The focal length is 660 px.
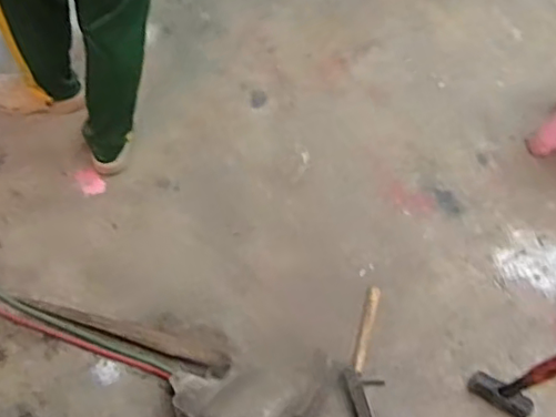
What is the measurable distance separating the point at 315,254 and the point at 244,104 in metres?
0.467

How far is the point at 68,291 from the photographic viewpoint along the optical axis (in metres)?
1.493

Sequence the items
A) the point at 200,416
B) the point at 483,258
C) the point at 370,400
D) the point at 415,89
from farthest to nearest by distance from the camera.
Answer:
the point at 415,89
the point at 483,258
the point at 370,400
the point at 200,416

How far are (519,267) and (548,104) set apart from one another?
501 millimetres

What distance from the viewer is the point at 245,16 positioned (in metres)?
1.926

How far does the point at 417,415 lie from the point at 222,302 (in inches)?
19.08

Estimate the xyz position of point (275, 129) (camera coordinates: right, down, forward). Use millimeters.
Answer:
(-8, -212, 1760)

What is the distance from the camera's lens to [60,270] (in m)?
1.514

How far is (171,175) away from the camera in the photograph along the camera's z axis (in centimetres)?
165.8

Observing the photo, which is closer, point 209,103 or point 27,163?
point 27,163

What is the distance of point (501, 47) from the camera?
1.957 m

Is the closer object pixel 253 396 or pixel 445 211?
pixel 253 396

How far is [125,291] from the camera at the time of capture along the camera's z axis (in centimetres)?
151.4

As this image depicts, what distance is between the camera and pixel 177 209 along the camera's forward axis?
1.619 metres

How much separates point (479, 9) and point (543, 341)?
3.225 ft

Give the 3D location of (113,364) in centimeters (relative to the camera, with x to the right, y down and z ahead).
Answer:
(-36.3, 34.3, 144.1)

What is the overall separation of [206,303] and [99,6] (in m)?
0.706

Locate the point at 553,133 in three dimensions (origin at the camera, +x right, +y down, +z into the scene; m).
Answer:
(0.683, -0.190, 1.728)

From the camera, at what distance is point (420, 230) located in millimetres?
1671

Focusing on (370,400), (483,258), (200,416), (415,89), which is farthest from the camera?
(415,89)

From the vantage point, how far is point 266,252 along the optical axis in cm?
160.1

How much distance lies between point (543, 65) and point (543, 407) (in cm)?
94.2

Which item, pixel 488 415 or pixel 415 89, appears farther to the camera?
pixel 415 89
